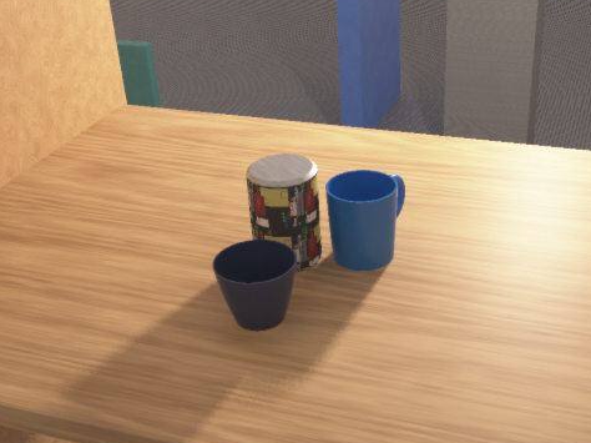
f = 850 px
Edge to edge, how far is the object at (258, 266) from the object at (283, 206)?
Around 1.4 inches
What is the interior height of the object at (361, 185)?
Around 3.2 inches
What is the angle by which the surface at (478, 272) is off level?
Around 0°
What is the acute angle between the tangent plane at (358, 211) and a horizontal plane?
Around 88°
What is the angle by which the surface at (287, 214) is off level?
Around 90°
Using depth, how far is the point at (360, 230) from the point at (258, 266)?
Around 4.4 inches
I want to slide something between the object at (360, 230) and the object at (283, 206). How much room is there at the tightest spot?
Around 0.3 inches
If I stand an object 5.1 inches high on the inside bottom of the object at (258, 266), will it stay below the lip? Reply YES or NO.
NO
